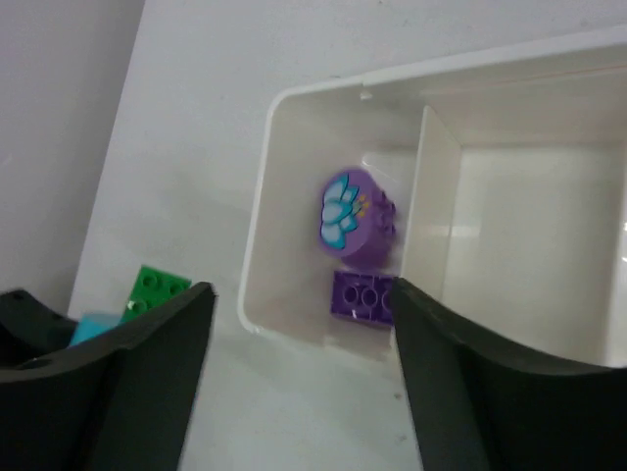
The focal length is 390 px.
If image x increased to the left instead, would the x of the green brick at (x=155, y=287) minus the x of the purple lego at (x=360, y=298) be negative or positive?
Positive
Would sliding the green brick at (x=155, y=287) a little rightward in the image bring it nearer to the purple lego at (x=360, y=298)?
Yes
